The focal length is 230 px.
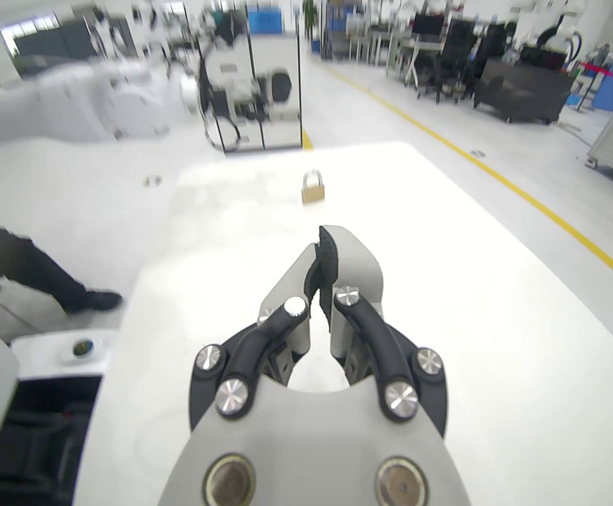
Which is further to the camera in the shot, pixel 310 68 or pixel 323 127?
pixel 310 68

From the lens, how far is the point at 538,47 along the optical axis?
7.621ft

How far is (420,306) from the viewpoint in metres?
0.28

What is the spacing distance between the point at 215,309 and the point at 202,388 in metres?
0.25

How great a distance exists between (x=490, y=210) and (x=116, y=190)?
3000 mm

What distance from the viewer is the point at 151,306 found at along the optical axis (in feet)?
0.99

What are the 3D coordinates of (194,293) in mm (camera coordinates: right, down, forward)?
(-154, 68, 313)

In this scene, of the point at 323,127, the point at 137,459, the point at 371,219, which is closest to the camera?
the point at 137,459

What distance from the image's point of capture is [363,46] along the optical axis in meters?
4.61

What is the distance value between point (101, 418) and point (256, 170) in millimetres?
502

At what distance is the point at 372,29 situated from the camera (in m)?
4.34

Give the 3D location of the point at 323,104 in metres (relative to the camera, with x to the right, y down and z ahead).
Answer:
(0.248, -2.113, 3.448)

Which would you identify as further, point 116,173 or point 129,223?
point 116,173

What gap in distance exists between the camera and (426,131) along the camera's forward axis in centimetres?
253.5

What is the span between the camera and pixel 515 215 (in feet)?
4.78

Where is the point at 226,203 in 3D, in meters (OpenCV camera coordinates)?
(-0.162, -0.080, 0.462)

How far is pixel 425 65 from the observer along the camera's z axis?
351.3 cm

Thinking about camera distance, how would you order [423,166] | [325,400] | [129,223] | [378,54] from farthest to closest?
1. [378,54]
2. [129,223]
3. [423,166]
4. [325,400]

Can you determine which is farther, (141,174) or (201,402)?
(141,174)

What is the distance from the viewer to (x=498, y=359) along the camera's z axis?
0.23 meters

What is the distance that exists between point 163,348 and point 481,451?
0.33 meters

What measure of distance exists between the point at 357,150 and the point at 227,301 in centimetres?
49.4

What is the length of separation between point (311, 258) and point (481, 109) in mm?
4403
